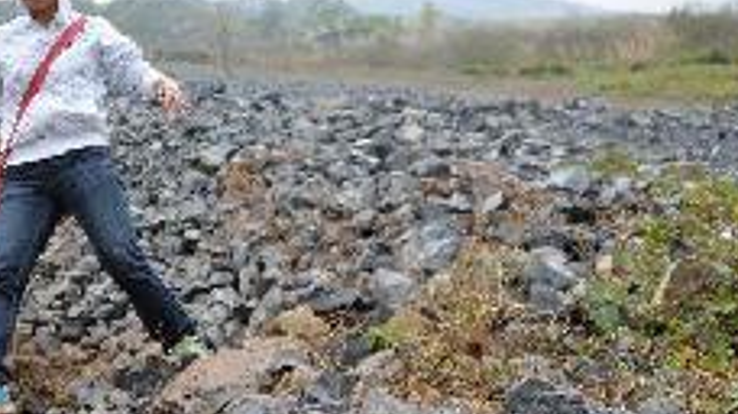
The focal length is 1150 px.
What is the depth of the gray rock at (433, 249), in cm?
559.8
